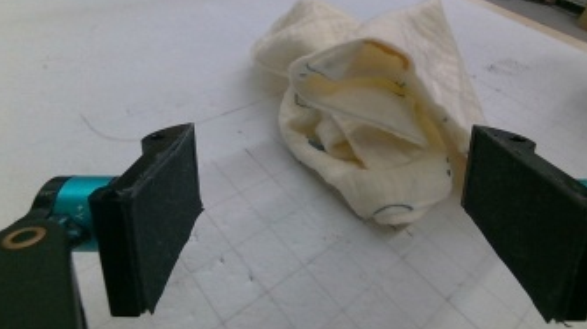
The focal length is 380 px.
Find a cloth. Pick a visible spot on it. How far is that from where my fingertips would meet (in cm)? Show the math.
Where the fingertips would meet: pixel (327, 154), depth ≈ 11.4 cm
Cloth: pixel (381, 112), depth ≈ 17.6 cm
Ahead = object depth - fingertip depth = 17.6 - 11.4 = 6.2 cm
Right of the fingertips ≈ 3.0 cm
Down from the fingertips ≈ -1.5 cm
Total distance = √(ahead² + right² + down²) = √(6.2² + 3.0² + (-1.5)²) = 7.0 cm
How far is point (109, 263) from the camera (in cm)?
6.8
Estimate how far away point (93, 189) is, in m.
0.07
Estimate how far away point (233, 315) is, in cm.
14.1
